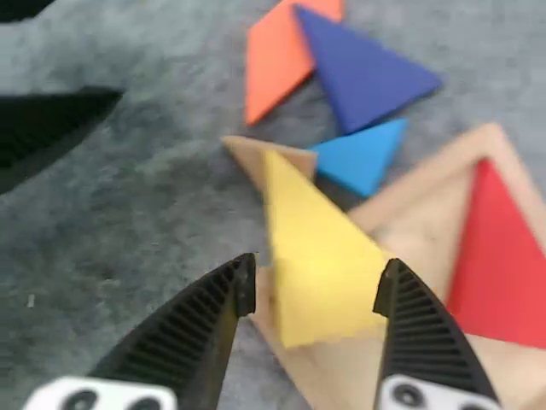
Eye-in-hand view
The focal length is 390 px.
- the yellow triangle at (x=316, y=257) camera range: 5.6 inches
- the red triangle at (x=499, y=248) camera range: 6.3 inches
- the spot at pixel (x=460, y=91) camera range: 6.6 inches
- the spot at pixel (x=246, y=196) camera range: 6.0 inches
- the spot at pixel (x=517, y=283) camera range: 6.3 inches
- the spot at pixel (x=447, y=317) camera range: 3.7 inches
